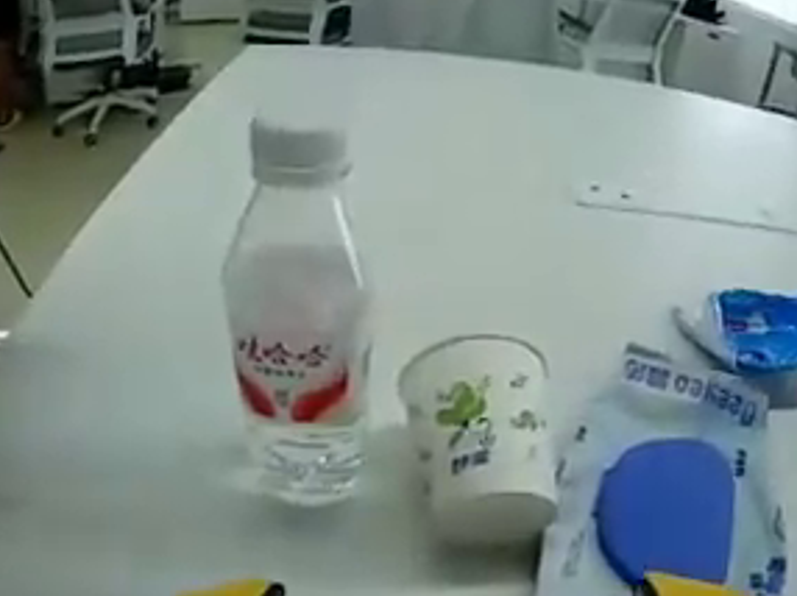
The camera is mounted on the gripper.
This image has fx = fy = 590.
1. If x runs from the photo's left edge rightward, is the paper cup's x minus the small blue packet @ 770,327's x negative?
Yes.
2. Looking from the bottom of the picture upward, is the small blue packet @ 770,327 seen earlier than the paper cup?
No.
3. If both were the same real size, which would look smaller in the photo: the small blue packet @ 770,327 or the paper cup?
The small blue packet.
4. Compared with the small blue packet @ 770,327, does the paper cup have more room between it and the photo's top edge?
Yes.
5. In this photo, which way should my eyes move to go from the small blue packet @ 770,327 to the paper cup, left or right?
Left.
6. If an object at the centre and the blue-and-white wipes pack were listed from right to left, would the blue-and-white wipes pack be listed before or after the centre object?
Before.
